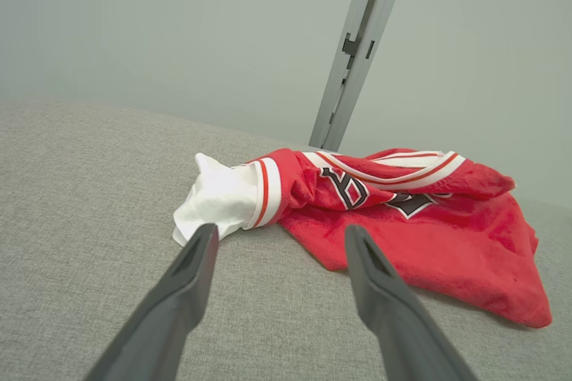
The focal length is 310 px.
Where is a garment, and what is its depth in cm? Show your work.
Position in the image: (427, 221)
Edges: (198, 170), (535, 249)
Apparent size = √((535 - 198)² + (249 - 170)²) = 346 px
Real size ≈ 30.4 cm
Distance from the camera = focal length · real size / apparent size = 310 · 30.4 / 346 = 27.2 cm
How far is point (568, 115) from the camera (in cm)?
73.1
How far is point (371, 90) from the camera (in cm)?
70.1
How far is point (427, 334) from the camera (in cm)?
6.7
